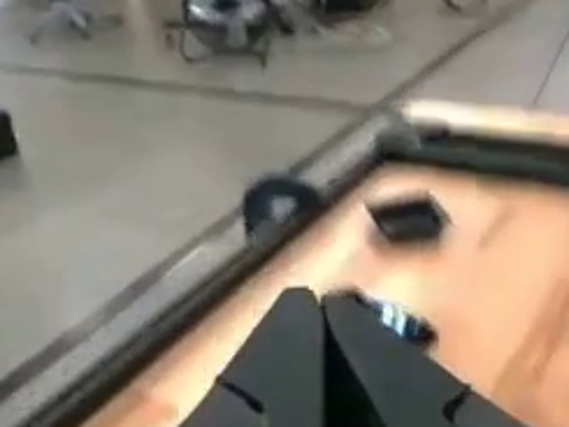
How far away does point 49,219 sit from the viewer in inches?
108.80

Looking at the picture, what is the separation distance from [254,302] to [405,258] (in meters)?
0.131

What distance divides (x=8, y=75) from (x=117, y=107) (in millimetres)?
1120

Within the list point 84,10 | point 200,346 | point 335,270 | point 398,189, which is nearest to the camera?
point 200,346

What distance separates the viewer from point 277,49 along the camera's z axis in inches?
172.64

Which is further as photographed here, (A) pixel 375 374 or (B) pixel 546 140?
(B) pixel 546 140

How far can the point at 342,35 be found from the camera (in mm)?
4498

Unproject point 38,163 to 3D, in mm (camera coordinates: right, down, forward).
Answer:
(-1081, -220, 3260)

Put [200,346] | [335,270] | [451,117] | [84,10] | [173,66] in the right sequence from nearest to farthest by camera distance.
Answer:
[200,346] → [335,270] → [451,117] → [173,66] → [84,10]

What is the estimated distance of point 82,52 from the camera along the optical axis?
4.774 metres

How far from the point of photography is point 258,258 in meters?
0.628

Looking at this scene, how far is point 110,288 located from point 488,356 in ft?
6.315

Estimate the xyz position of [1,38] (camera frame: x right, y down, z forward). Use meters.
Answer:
(-2.016, -1.248, 5.241)

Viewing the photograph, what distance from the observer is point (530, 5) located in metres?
4.754

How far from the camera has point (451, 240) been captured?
25.17 inches

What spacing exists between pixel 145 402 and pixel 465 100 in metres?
3.084

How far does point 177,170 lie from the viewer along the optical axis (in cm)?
303.4

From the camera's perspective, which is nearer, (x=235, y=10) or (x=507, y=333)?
(x=507, y=333)

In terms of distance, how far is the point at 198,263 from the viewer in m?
2.381

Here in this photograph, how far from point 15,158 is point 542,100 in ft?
7.678

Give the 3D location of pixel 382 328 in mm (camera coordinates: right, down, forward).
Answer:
(12, 14, 93)

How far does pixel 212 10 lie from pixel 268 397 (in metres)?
4.589

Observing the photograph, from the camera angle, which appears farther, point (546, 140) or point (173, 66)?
point (173, 66)
